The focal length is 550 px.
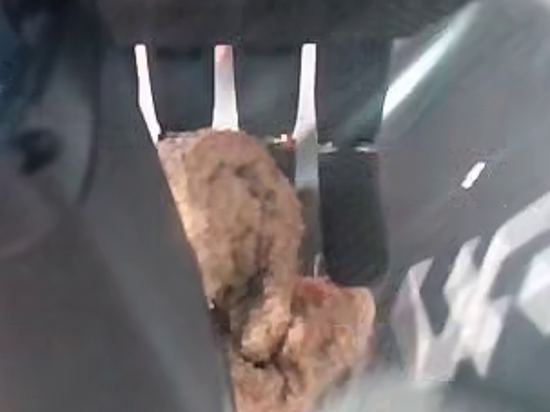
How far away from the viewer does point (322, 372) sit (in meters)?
0.107

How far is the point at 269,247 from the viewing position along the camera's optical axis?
0.350 ft

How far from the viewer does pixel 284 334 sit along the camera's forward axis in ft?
0.340

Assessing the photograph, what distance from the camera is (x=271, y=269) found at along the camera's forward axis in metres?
0.106

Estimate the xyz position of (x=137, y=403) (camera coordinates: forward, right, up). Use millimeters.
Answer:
(64, -17, -24)

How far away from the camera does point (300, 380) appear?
0.339ft

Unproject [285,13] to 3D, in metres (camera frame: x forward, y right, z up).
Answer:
(0.065, 0.001, 0.023)

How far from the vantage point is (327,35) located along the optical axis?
0.239 feet

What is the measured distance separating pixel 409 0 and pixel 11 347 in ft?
0.188

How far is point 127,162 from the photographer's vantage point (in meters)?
0.053

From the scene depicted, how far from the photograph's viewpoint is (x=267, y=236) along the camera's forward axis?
107mm

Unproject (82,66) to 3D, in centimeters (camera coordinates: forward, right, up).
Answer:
(4.8, -1.8, 1.3)

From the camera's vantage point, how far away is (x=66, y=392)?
6.0cm
